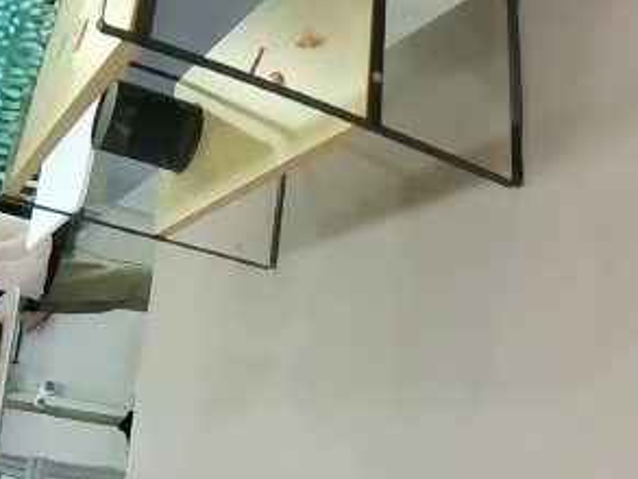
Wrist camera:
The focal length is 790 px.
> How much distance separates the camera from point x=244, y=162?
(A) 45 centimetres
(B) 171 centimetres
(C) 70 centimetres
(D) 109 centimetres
(C) 70 centimetres
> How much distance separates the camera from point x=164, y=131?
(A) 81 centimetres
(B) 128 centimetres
(A) 81 centimetres
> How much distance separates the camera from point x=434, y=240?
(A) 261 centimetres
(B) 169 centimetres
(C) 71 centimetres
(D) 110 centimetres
(C) 71 centimetres
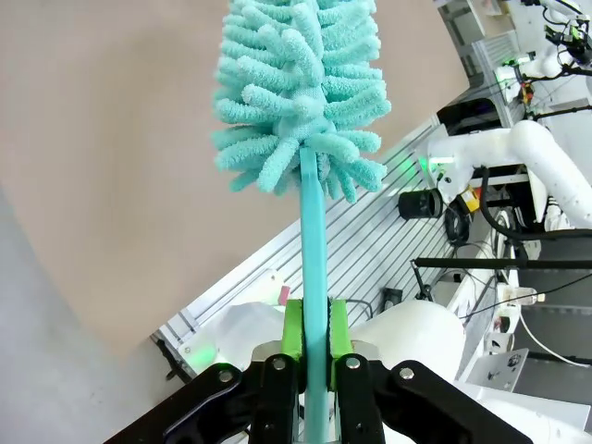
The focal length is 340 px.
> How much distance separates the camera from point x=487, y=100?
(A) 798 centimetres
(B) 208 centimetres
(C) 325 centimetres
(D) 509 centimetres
(B) 208 centimetres
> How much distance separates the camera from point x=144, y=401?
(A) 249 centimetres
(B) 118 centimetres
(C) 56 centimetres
(B) 118 centimetres
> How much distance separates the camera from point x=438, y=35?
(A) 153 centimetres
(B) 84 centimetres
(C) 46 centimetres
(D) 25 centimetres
(B) 84 centimetres
